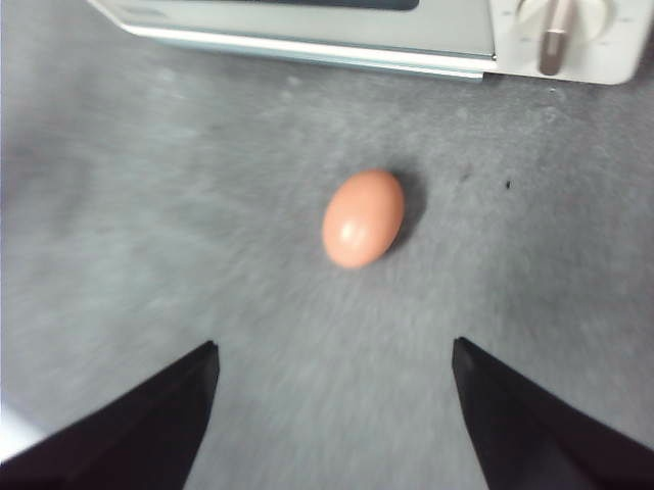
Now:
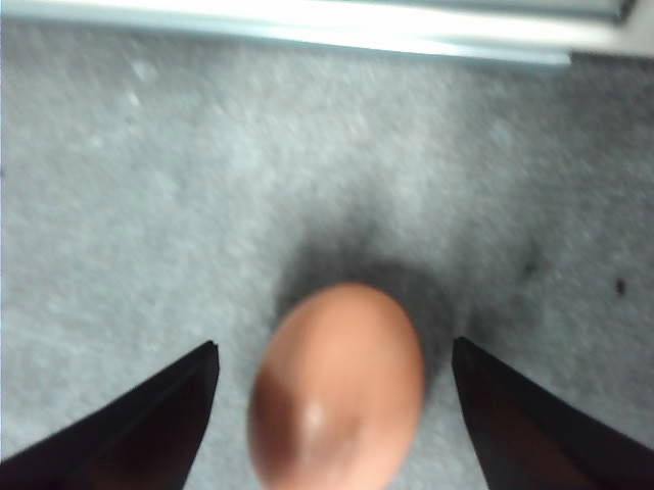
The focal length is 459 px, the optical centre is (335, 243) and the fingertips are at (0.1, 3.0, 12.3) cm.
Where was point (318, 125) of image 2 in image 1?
[375, 108]
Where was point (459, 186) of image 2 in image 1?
[437, 137]
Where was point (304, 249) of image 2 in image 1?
[360, 165]
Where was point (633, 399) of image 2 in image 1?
[506, 234]
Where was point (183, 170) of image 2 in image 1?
[307, 128]
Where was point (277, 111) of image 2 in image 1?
[356, 101]
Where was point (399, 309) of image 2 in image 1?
[397, 183]
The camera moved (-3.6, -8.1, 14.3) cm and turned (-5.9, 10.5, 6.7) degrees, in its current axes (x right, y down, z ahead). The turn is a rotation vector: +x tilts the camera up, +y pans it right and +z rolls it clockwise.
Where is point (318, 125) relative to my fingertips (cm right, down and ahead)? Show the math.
In image 1: (375, 108)
Lens distortion: small
Corrected for the turn = (375, 108) rotated by (5.9, -10.5, -6.7) degrees = (271, 55)
Shift in y = 55 − 125 = -70 px
Pixels from centre = 55 − 243 = -188 px
Depth = (focal length × move down − pixels from centre × move ahead) ÷ shift = (459 × (-8.1) − (-188) × 14.3) ÷ (-70) = (-3717.9 − (-2688.4)) ÷ (-70) = -1029.5 ÷ (-70) = 14.7 cm
Right of the camera = (x − centre x) × depth ÷ focal length = (318 − 335) × 14.7 ÷ 459 = -0.5 cm
Down from the camera = (y − centre y) × depth ÷ focal length = (125 − 243) × 14.7 ÷ 459 = -3.8 cm
From the fingertips = (right, down, depth) − fingertips = (-0.5, -3.8, 14.7) − (0.1, 3.0, 12.3) = (-0.6, -6.8, 2.4) cm
If I closed now, would that point be between the fingertips? no
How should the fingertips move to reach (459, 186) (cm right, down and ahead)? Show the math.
In image 1: (437, 137)
Lens distortion: small
Corrected for the turn = (437, 137) rotated by (5.9, -10.5, -6.7) degrees = (337, 82)
Shift in x = 337 − 459 = -122 px
Pixels from centre = 337 − 335 = 2 px
Depth = (focal length × move right − pixels from centre × move ahead) ÷ shift = (459 × (-3.6) − 2 × 14.3) ÷ (-122) = (-1652.4 − 28.6) ÷ (-122) = -1681 ÷ (-122) = 13.8 cm
Right of the camera = (x − centre x) × depth ÷ focal length = (459 − 335) × 13.8 ÷ 459 = 3.7 cm
Down from the camera = (y − centre y) × depth ÷ focal length = (186 − 243) × 13.8 ÷ 459 = -1.7 cm
From the fingertips = (right, down, depth) − fingertips = (3.7, -1.7, 13.8) − (0.1, 3.0, 12.3) = (3.6, -4.7, 1.5) cm
If I closed now, would that point be between the fingertips? no
